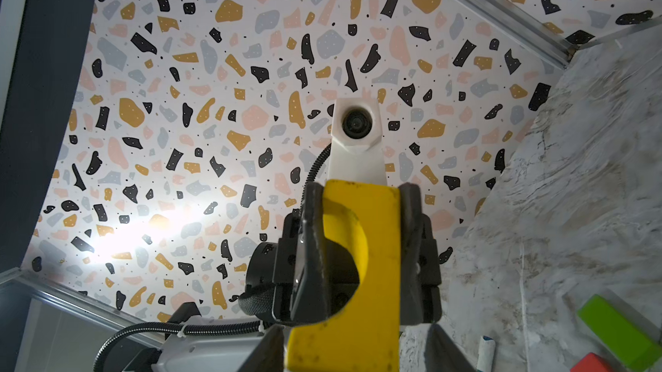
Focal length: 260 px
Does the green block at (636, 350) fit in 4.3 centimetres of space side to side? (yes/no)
yes
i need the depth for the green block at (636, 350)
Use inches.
roughly 8.8 inches
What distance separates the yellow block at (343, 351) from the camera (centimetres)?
roughly 6.8 centimetres
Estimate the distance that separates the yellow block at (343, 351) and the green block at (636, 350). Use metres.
roughly 0.307 metres
